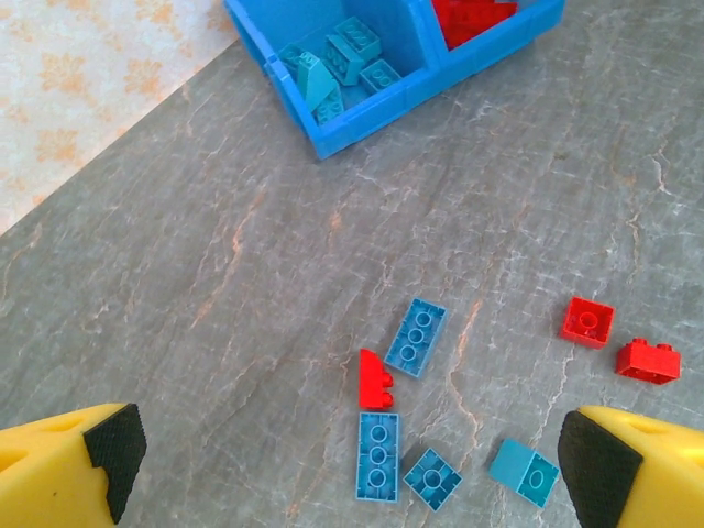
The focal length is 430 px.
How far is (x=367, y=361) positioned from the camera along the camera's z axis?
1.174ft

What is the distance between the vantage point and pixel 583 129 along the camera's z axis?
439 millimetres

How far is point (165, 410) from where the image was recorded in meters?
0.413

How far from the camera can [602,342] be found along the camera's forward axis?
13.07 inches

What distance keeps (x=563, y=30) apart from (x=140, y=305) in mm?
574

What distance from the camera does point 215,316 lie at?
1.457ft

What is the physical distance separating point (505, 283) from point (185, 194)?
14.90 inches

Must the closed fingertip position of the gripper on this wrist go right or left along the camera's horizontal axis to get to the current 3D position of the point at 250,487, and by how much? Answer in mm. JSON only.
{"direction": "left", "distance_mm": 83}

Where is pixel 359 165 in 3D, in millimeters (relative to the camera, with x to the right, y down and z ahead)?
(14, -111, 483)

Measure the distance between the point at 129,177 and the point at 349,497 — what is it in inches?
18.28

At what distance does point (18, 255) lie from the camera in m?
0.545

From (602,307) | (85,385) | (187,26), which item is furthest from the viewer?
(187,26)

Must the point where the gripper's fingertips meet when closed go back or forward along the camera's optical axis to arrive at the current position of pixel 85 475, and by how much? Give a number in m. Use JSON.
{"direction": "back", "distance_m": 0.019}

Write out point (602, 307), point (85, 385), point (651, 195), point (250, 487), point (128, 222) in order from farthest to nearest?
1. point (128, 222)
2. point (85, 385)
3. point (651, 195)
4. point (250, 487)
5. point (602, 307)

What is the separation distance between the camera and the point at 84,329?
18.67 inches

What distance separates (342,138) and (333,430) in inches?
11.44

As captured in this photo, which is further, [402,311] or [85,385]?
[85,385]

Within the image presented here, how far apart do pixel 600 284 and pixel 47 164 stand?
2.167 ft

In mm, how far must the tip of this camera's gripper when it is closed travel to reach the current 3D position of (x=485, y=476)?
291

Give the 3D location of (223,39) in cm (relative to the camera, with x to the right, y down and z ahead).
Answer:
(-17.7, -32.6, 61.9)

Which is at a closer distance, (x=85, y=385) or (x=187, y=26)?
(x=85, y=385)

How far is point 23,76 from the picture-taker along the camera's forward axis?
49.4 cm

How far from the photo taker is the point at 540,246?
0.398m

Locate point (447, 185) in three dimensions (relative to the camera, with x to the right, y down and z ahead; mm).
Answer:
(104, -82, 446)

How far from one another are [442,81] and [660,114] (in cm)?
21.7

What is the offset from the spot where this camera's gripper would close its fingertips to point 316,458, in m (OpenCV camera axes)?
(-0.027, 0.129, 0.272)
